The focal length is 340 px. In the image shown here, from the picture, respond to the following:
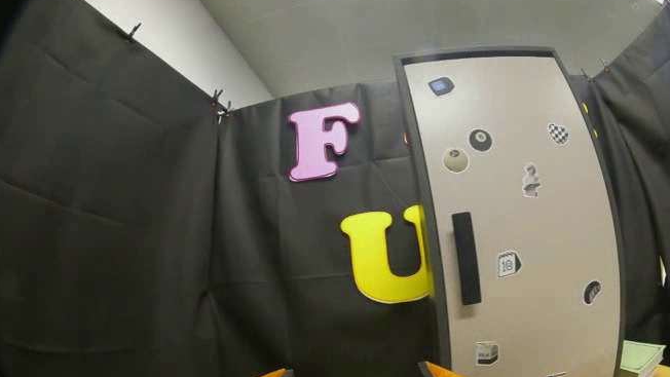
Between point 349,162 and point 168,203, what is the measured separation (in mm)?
646

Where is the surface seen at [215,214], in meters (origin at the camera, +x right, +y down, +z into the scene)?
(-0.442, 0.102, 1.145)

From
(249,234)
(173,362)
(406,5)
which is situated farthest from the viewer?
(406,5)

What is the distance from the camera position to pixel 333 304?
0.897 meters

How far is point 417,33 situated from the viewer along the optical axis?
7.923ft

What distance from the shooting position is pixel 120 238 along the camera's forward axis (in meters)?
0.803

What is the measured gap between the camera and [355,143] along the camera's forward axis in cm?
110.2

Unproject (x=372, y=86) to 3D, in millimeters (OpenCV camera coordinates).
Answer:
(139, -444, 1192)

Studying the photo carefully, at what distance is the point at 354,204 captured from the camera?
1.008 meters

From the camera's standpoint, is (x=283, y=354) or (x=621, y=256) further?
(x=283, y=354)

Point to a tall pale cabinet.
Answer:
(523, 227)

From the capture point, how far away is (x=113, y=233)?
784 mm

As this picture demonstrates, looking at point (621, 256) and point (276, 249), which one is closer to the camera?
point (621, 256)

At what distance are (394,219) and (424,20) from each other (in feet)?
7.177

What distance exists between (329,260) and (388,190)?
11.91 inches

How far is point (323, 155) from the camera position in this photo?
1.121 metres

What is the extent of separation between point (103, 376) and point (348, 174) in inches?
40.37

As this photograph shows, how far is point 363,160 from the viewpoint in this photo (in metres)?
1.063
